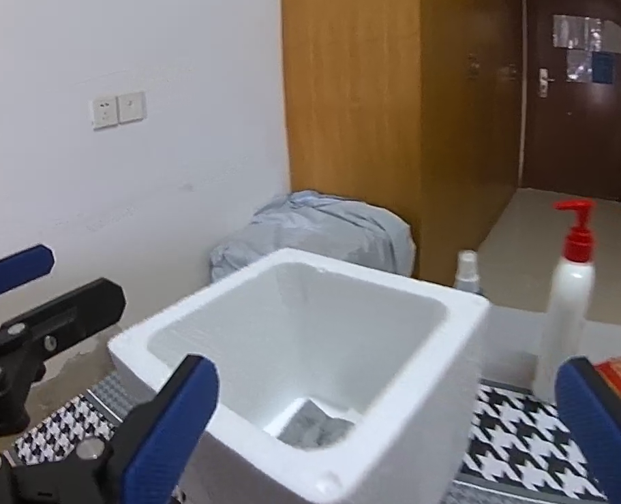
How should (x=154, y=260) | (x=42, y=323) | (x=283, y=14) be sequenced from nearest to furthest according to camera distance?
(x=42, y=323) < (x=154, y=260) < (x=283, y=14)

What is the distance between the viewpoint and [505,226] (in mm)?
2697

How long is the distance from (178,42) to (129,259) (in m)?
0.689

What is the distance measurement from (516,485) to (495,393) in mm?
118

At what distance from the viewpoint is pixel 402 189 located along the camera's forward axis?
1489 mm

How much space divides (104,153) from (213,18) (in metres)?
0.592

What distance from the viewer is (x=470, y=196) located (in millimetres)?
2063

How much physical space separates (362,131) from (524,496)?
1.392 metres

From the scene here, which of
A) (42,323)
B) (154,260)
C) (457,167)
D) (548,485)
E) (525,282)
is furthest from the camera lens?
(525,282)

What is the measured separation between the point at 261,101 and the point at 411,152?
0.609 metres

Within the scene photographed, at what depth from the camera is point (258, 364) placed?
12.99 inches

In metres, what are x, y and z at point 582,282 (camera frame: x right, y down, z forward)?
(0.226, 0.028, 0.297)

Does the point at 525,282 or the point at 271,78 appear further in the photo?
the point at 525,282

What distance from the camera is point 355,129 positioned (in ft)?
4.954

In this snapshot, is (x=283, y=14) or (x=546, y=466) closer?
(x=546, y=466)

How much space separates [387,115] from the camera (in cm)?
140.9

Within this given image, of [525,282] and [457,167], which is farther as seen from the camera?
[525,282]

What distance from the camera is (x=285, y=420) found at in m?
0.362

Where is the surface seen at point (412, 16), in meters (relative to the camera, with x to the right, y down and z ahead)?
(0.313, -0.793, 1.214)

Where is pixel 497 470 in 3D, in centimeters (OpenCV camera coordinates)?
(14.8, 18.6, 28.9)

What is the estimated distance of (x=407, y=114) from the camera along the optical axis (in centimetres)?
136.2

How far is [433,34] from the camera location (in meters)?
1.314

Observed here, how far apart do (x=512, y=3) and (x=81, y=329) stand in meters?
3.374
